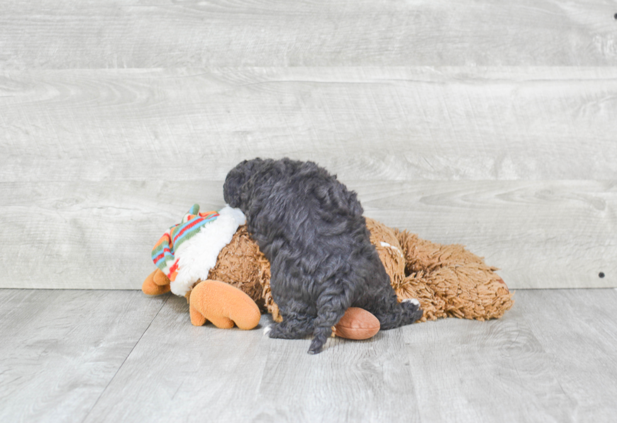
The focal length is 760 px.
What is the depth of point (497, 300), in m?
0.97
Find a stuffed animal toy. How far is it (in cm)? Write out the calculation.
Pixel: (250, 275)
Endpoints: (154, 262), (512, 292)
Apparent size = sqrt((512 - 154)**2 + (292 - 262)**2) = 359 px
True size ~ 46.0 cm
Depth = focal length * true size / apparent size = 760 * 46.0 / 359 = 97.4 cm
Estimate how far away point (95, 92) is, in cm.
105.3
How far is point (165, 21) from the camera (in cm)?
104.4
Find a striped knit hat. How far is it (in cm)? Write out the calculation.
Pixel: (194, 245)
Endpoints: (166, 274), (232, 208)
Apparent size = sqrt((232 - 166)**2 + (274 - 208)**2) = 93 px
True size ~ 11.9 cm
Depth = focal length * true size / apparent size = 760 * 11.9 / 93 = 97.2 cm
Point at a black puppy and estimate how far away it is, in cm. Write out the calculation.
Pixel: (314, 247)
Endpoints: (252, 160), (382, 328)
Apparent size = sqrt((382 - 252)**2 + (328 - 160)**2) = 212 px
True size ~ 25.3 cm
Depth = focal length * true size / apparent size = 760 * 25.3 / 212 = 90.7 cm
